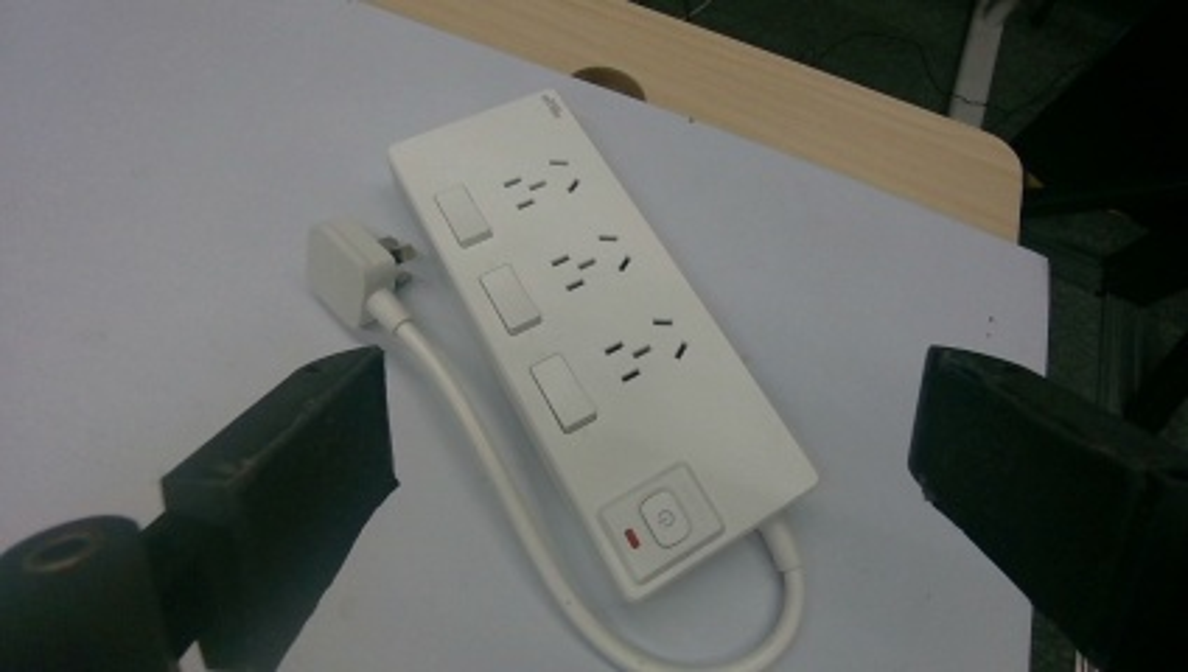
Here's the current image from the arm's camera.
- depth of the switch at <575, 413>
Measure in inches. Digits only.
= 8.8
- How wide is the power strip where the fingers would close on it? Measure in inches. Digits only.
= 3.4
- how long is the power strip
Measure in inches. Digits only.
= 8.2
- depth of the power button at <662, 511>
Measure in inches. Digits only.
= 8.3
